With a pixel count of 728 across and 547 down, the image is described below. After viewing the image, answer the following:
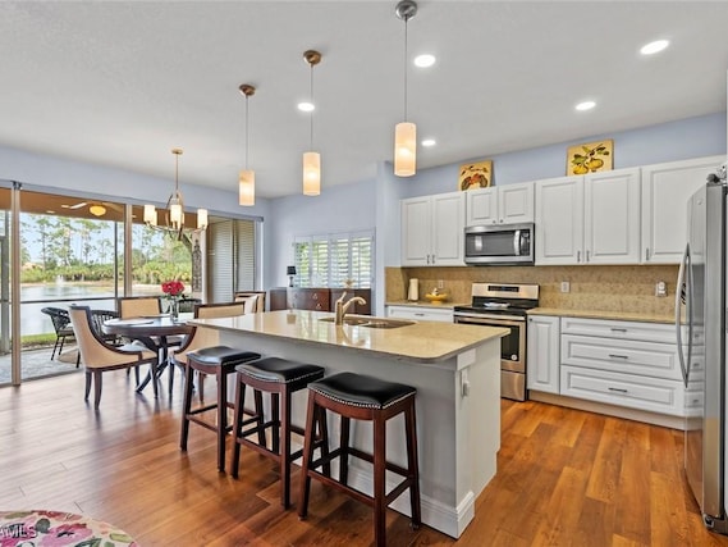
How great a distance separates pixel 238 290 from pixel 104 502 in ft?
16.8

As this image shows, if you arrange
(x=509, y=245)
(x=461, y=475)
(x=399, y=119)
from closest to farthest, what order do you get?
(x=461, y=475) → (x=399, y=119) → (x=509, y=245)

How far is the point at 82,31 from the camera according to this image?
2.13 metres

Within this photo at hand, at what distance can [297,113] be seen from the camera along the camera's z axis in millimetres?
3278

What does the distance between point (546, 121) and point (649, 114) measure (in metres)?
0.83

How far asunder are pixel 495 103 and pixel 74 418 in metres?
4.38

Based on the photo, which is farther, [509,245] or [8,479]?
[509,245]

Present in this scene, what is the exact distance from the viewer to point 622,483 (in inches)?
90.2

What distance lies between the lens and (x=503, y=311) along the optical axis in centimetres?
386

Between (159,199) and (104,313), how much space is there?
69.5 inches

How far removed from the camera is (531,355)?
3721 millimetres

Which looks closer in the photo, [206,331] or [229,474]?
[229,474]

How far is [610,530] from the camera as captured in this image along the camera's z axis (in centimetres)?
188

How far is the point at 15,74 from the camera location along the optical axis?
258cm

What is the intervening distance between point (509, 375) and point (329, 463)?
2.29m

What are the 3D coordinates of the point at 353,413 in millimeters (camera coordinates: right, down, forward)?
(-48, 640, 1752)

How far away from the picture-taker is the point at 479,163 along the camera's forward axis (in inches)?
179

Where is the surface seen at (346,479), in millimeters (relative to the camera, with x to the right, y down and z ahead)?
(-105, 1198, 2218)

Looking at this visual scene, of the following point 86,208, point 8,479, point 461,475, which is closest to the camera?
point 461,475

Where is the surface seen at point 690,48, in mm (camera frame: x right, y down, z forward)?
(1985, -1372, 2353)

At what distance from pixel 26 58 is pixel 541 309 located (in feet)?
15.0

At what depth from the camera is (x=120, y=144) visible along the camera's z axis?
13.0 feet

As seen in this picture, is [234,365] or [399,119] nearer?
[234,365]
